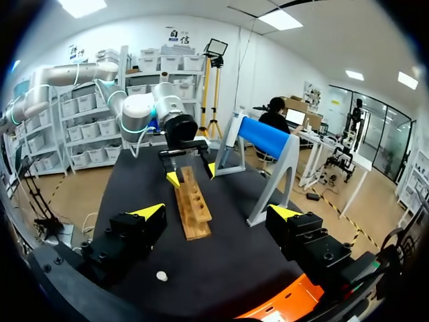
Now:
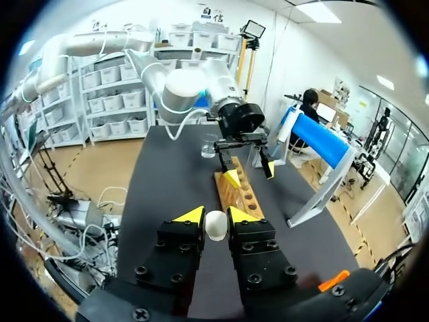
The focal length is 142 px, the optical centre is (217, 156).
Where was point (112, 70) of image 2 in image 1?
[88, 97]
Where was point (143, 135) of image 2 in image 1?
hidden
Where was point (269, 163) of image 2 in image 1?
[210, 164]
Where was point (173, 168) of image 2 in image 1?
[138, 183]
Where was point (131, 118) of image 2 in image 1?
[108, 145]
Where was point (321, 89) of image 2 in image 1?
[291, 96]
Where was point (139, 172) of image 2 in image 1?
[110, 189]
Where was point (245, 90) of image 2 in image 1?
[213, 108]
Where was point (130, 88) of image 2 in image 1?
[105, 116]
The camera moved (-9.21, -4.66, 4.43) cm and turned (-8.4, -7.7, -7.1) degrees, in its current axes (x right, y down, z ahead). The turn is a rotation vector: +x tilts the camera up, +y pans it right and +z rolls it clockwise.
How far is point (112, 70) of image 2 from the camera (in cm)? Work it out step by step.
Same point in image 1: (88, 97)
Lens distortion: too large to triangulate
Depth: about 124.3 cm
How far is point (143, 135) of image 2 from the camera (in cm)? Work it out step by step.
Same point in image 1: hidden, so can't triangulate
Depth: about 193.3 cm
